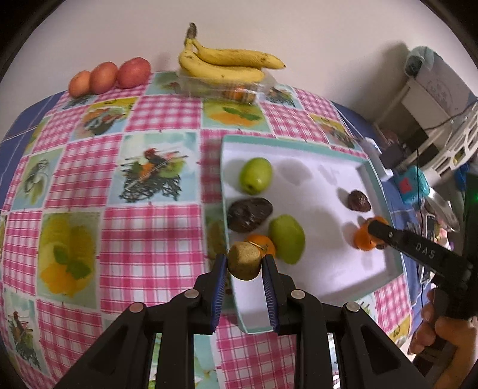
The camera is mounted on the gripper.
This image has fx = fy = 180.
**Question:** Suppose a cable pulls the small tan round fruit at [244, 257] and the small orange at [263, 242] toward the lens at the same speed. Does the small tan round fruit at [244, 257] arrive first? Return JSON.
**Answer:** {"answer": "yes"}

**Question:** Would moving the small tan round fruit at [244, 257] a bit to the left, as the camera sees it, bring it sideways closer to the dark brown fruit at [357, 201]? Return JSON.
**Answer:** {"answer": "no"}

**Question:** After a horizontal flip of the picture, would the small tan round fruit at [244, 257] sit further to the right or left than the dark brown fruit at [357, 201]? Return JSON.
**Answer:** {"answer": "right"}

**Question:** If the green oval fruit at [286, 232] and the small tan round fruit at [244, 257] were lined up directly in front of the lens without changing how far each is from it, which would stay fully visible, the small tan round fruit at [244, 257] or the green oval fruit at [286, 232]? Return JSON.
**Answer:** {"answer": "the small tan round fruit"}

